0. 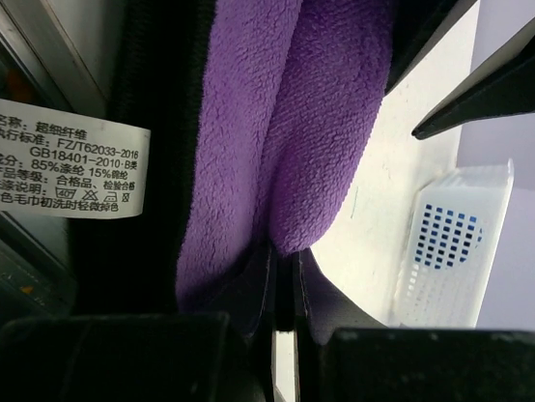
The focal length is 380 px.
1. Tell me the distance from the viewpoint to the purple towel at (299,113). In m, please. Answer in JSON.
{"estimate_m": 0.124}
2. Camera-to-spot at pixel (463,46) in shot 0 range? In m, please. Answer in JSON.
{"estimate_m": 0.564}
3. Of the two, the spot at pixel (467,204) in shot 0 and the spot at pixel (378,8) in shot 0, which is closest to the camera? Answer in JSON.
{"estimate": "spot at pixel (378,8) in shot 0"}
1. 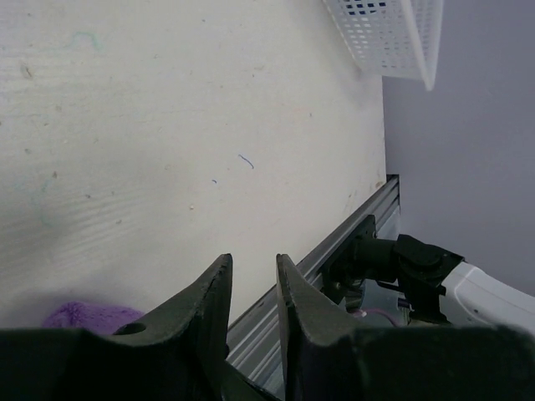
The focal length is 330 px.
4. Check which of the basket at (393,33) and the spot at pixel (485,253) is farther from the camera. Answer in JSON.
{"estimate": "spot at pixel (485,253)"}
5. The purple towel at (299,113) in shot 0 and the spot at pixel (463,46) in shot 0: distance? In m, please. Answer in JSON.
{"estimate_m": 0.565}
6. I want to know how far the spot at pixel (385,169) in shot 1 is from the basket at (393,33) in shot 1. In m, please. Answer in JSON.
{"estimate_m": 0.319}
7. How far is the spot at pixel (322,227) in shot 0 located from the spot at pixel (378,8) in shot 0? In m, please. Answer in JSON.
{"estimate_m": 0.072}
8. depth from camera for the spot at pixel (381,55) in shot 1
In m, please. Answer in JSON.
{"estimate_m": 0.446}
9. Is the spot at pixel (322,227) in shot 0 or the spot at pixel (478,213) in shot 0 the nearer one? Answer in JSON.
{"estimate": "spot at pixel (322,227) in shot 0"}
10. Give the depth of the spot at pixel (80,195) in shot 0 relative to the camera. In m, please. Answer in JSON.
{"estimate_m": 0.079}
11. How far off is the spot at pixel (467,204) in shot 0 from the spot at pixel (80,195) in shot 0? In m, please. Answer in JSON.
{"estimate_m": 0.452}
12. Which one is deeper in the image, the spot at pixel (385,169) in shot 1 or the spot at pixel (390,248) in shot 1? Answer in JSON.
{"estimate": "spot at pixel (385,169) in shot 1"}
